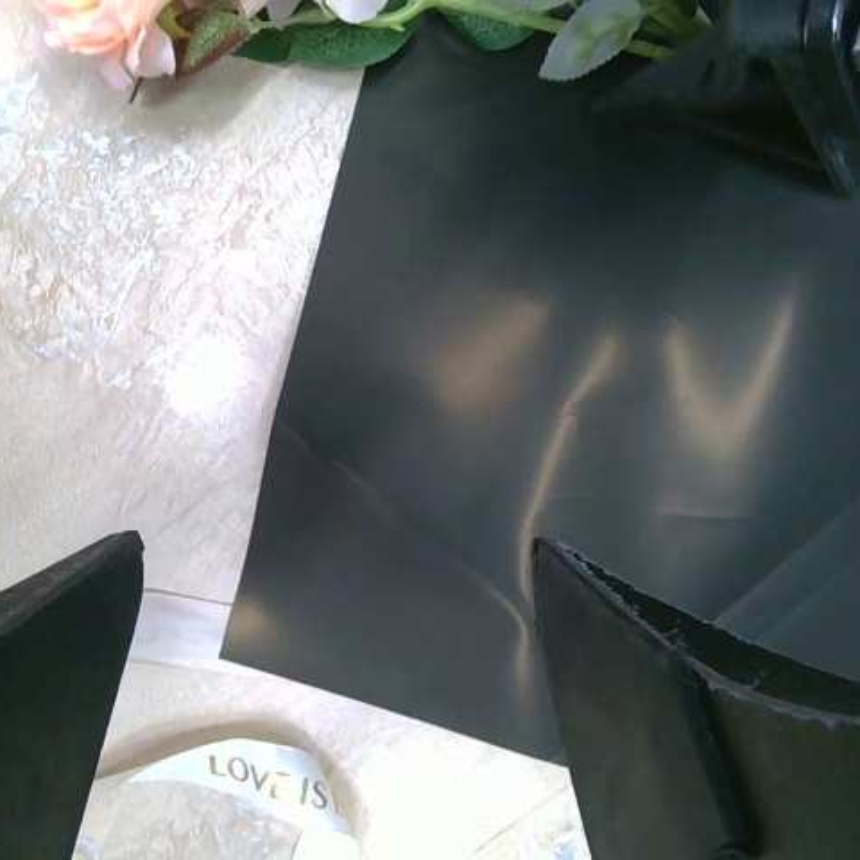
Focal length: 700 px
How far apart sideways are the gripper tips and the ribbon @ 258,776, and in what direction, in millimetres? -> Left by 34 mm
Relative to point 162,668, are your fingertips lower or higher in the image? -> Higher
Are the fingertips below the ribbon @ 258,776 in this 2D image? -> No
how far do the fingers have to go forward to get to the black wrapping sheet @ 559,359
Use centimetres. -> 10.3 cm
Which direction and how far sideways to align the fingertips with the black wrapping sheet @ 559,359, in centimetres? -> Right by 7.4 cm
